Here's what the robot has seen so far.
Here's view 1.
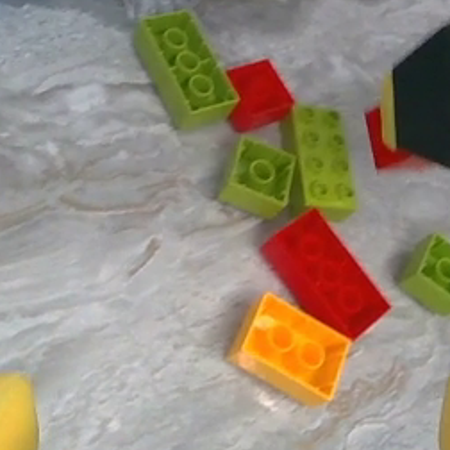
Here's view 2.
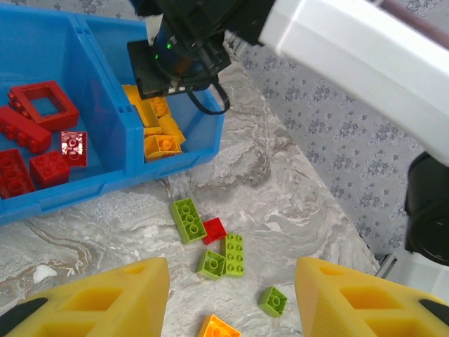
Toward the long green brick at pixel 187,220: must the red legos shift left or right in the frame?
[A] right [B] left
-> [A] right
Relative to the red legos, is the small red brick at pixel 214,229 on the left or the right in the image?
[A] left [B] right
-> [B] right
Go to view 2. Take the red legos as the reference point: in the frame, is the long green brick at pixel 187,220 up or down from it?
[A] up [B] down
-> [B] down
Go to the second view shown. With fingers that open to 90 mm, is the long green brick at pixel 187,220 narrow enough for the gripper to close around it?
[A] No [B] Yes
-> [B] Yes
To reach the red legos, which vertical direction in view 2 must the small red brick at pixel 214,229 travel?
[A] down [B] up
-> [B] up
